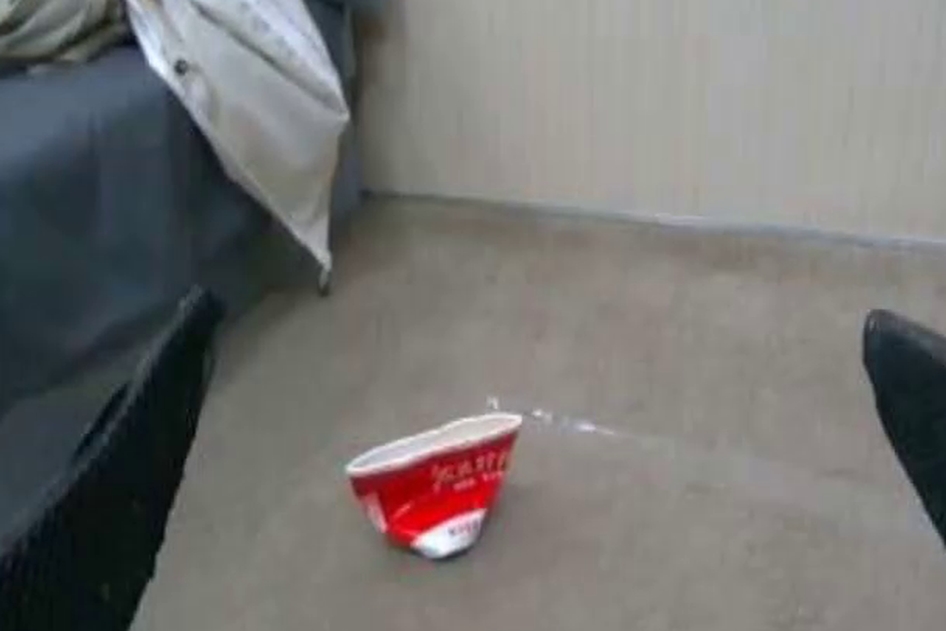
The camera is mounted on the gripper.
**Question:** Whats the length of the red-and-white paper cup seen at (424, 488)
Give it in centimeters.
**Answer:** Looks like 13.2 cm.

